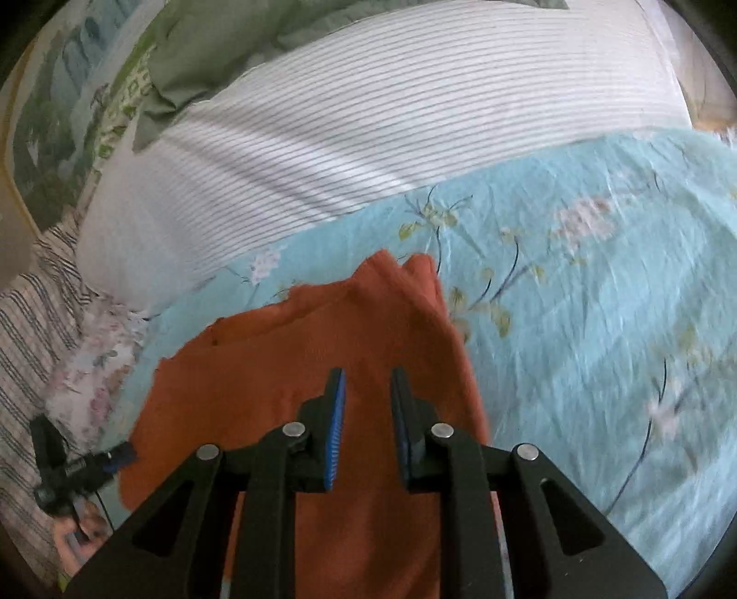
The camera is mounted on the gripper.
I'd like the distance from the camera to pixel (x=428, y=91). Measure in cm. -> 27.9 centimetres
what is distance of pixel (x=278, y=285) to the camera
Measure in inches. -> 14.7 inches
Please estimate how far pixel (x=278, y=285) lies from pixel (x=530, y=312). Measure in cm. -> 30.9 centimetres
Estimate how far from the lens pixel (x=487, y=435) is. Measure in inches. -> 5.4 inches
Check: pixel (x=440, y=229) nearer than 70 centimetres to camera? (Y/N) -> Y
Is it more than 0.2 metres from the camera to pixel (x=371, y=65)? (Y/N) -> Y
